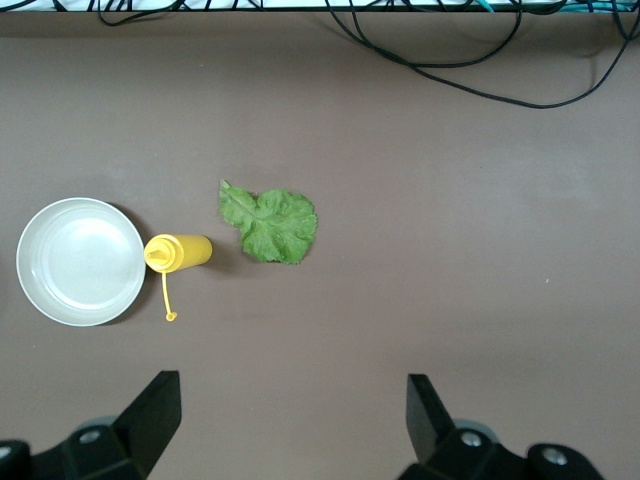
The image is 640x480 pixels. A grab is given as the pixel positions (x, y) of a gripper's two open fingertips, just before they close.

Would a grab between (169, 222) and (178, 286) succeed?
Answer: Yes

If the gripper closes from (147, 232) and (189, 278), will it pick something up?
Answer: Yes

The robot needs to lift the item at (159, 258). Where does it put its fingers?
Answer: [[164, 226], [181, 278]]

